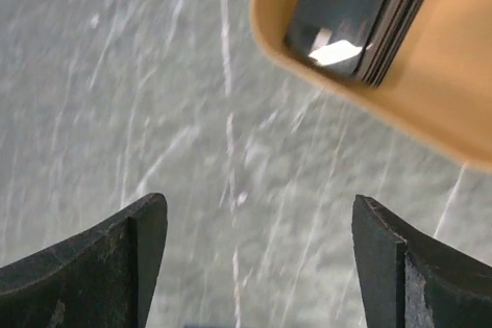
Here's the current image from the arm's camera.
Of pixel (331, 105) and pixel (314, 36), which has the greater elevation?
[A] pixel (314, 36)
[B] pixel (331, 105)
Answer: [A] pixel (314, 36)
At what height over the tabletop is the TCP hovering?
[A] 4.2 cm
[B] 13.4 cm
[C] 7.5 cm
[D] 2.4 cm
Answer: [B] 13.4 cm
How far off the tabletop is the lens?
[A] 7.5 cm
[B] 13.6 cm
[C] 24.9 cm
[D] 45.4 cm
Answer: [C] 24.9 cm
